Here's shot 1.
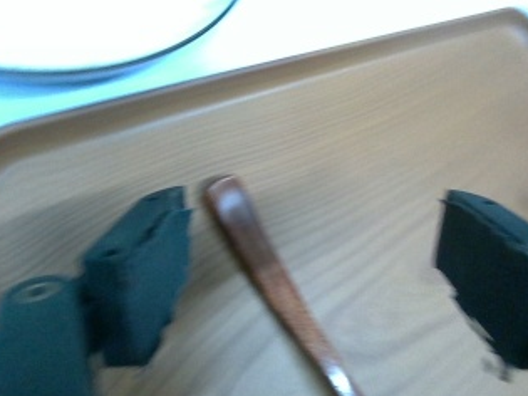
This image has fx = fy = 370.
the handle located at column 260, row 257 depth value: 6 in
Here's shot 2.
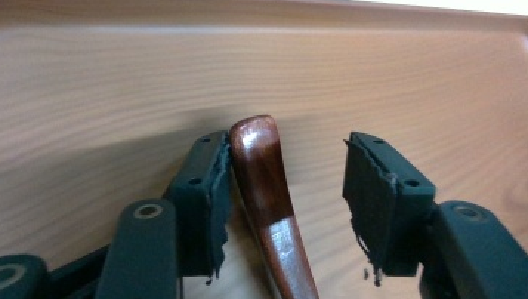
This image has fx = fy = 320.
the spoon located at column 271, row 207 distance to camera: 4 in
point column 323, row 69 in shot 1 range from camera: 7 in
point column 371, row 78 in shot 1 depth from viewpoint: 8 in
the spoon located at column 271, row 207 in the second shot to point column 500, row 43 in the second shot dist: 10 in
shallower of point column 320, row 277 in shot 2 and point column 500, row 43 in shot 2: point column 320, row 277 in shot 2
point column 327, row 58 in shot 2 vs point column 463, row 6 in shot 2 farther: point column 463, row 6 in shot 2
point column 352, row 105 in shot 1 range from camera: 7 in
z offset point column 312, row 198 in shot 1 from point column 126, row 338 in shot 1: 4 in
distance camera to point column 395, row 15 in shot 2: 6 in
